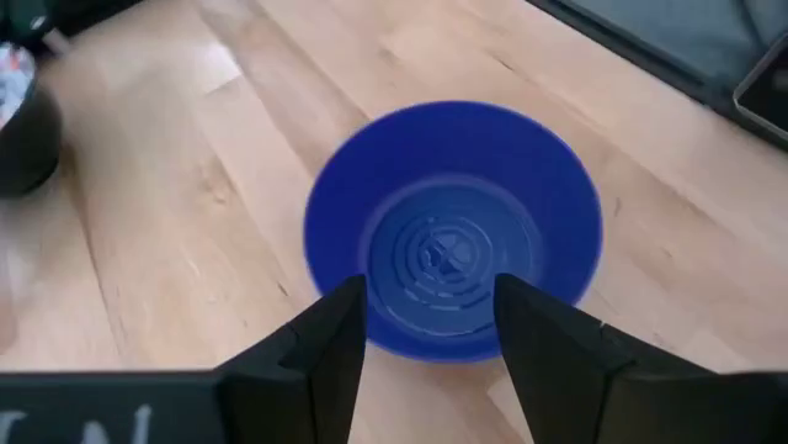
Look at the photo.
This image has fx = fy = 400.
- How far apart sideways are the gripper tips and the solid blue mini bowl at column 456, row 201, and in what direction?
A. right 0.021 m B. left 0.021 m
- A. right 0.021 m
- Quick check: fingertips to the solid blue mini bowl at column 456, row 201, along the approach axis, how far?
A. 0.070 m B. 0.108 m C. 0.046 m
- B. 0.108 m
